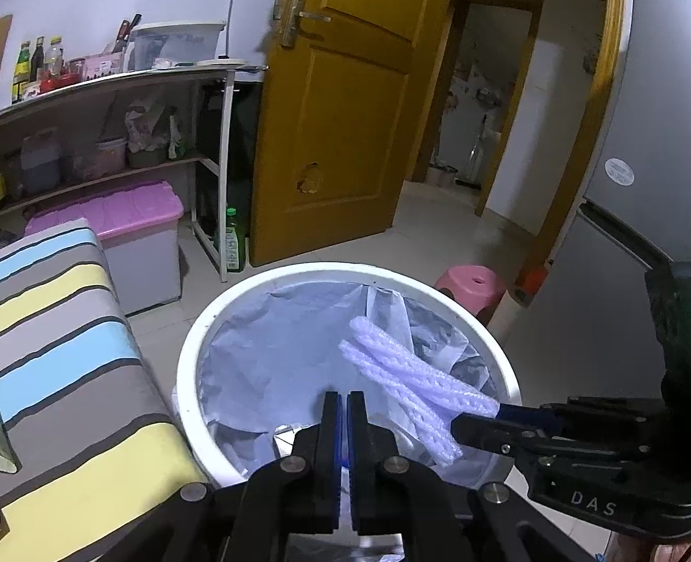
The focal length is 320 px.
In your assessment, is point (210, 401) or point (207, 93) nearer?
point (210, 401)

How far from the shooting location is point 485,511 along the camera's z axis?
5.3 cm

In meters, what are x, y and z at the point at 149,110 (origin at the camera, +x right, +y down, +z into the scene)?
(-0.608, -0.554, 0.767)

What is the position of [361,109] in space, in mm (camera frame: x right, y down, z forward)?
(62, -672, 1123)

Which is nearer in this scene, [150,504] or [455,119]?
[150,504]

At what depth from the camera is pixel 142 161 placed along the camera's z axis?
0.892m

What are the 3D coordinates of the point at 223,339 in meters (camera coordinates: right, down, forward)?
(-0.094, 0.043, 0.229)

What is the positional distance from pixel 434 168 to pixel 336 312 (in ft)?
9.565

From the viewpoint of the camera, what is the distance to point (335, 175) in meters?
1.223

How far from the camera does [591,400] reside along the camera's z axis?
141mm

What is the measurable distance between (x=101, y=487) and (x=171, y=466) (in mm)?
45

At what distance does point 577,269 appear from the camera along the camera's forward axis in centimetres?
51.1

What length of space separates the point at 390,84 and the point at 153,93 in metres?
0.892

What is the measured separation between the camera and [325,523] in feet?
0.193

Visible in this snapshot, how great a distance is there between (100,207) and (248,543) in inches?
42.05

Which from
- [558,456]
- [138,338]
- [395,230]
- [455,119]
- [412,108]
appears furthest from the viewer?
[455,119]

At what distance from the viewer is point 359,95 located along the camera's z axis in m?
1.077

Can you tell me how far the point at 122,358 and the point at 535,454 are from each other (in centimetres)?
24.5

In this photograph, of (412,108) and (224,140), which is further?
(412,108)

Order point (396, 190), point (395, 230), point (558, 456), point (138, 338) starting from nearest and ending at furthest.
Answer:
point (558, 456)
point (138, 338)
point (396, 190)
point (395, 230)

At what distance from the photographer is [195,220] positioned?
129.0 centimetres

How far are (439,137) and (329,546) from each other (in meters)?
3.195

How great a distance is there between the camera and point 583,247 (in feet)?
1.612
